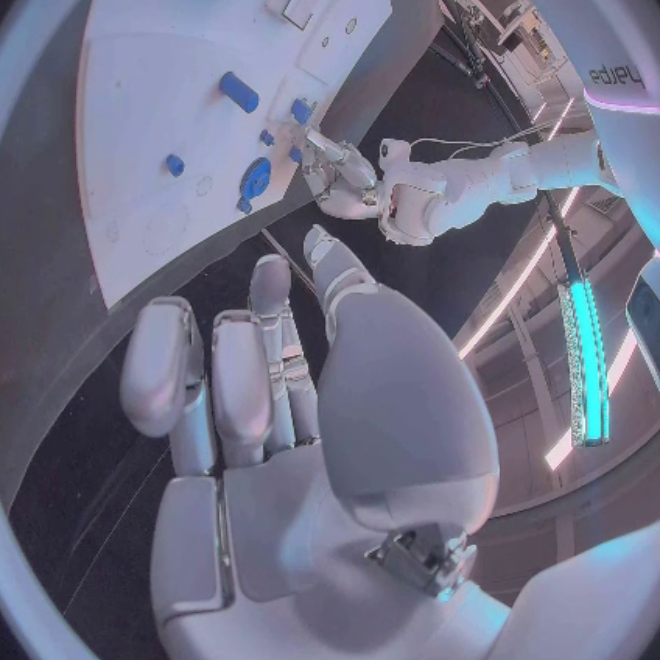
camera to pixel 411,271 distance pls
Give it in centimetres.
approx. 111.8 cm

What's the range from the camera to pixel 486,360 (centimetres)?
approx. 233.4 cm

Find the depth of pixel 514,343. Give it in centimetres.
approx. 216.4 cm

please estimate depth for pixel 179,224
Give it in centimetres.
approx. 20.9 cm

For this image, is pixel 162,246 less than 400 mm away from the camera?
yep

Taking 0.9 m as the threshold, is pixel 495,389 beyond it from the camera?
yep

